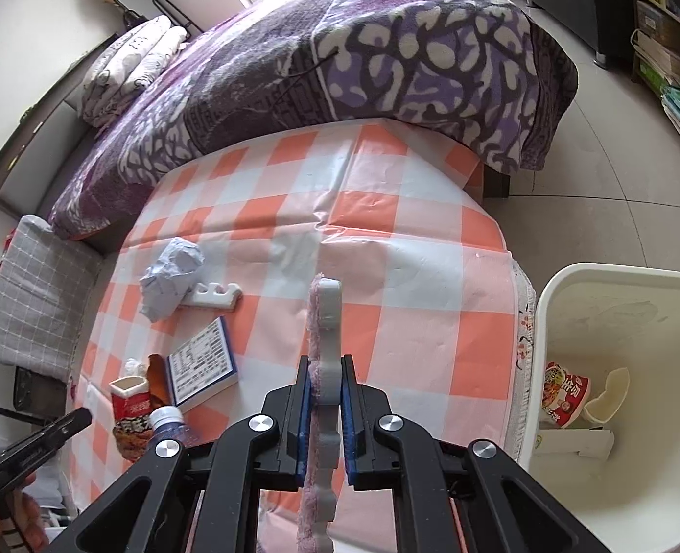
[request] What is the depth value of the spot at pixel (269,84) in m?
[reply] ~0.354 m
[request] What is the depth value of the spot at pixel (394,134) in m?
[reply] ~0.318 m
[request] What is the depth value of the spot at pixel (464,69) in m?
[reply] ~0.261 m
